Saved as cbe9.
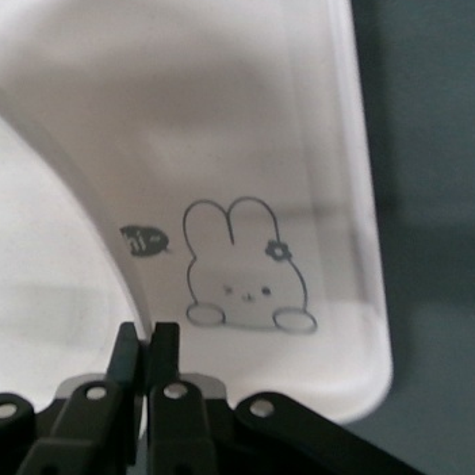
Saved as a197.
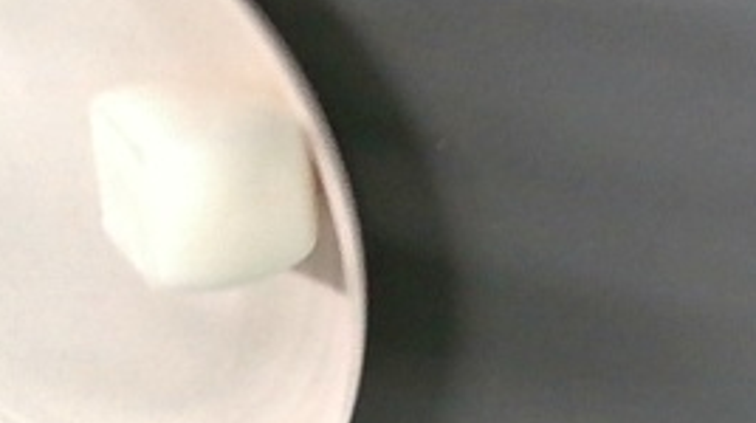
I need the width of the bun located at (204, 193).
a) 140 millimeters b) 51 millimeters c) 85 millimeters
b)
